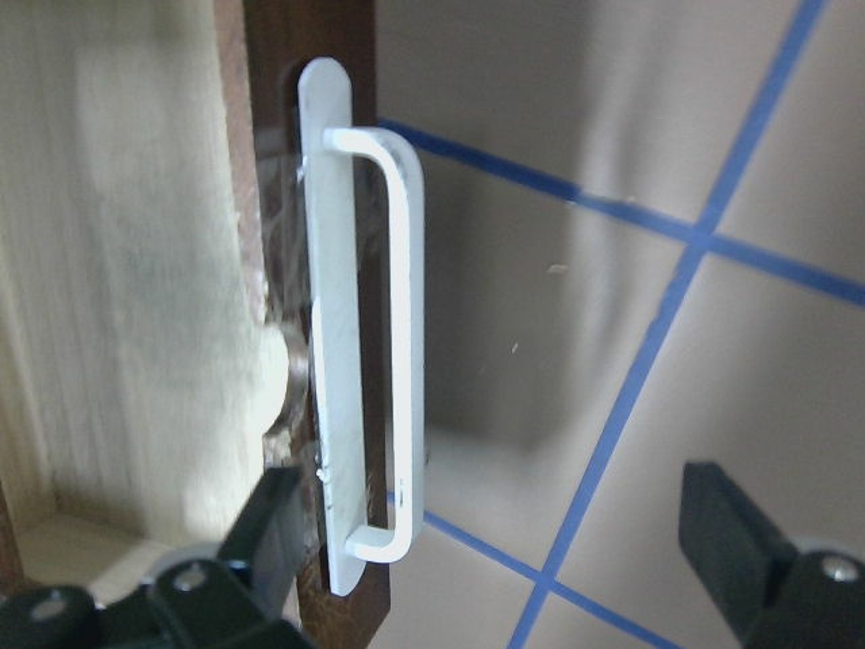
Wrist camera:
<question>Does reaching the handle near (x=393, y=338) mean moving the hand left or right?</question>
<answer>Looks like left.</answer>
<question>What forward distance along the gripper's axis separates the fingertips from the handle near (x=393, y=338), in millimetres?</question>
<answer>About 65 millimetres, forward only.</answer>
